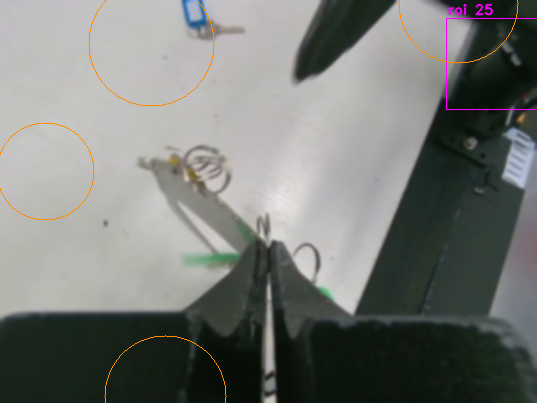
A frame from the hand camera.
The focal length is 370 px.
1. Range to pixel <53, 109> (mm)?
362 millimetres
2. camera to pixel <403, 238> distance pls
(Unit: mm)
375 millimetres
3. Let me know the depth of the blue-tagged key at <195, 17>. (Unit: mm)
411 millimetres
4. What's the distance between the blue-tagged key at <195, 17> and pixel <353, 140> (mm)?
225 millimetres
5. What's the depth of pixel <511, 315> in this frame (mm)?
369 millimetres
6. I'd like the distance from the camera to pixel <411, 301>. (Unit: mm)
359 millimetres
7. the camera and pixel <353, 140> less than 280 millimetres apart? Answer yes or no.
No
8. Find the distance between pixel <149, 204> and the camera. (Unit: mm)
348 millimetres
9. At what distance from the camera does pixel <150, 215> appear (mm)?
346 millimetres
